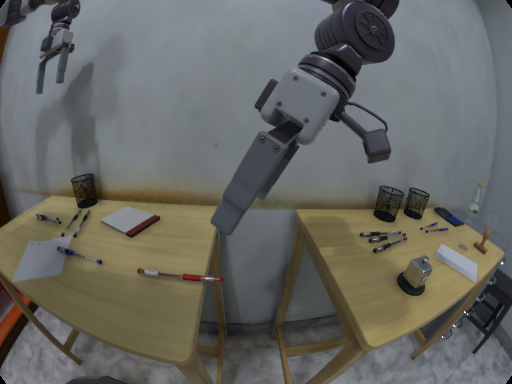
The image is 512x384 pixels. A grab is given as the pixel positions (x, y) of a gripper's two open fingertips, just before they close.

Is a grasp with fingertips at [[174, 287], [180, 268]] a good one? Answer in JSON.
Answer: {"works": true}

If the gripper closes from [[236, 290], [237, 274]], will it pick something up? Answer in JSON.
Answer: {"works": false, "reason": "misses"}

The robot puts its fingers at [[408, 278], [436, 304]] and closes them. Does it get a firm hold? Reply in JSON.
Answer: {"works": false, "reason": "finger_hits_object"}

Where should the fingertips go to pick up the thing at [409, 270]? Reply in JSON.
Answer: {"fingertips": [[401, 267], [434, 276]]}

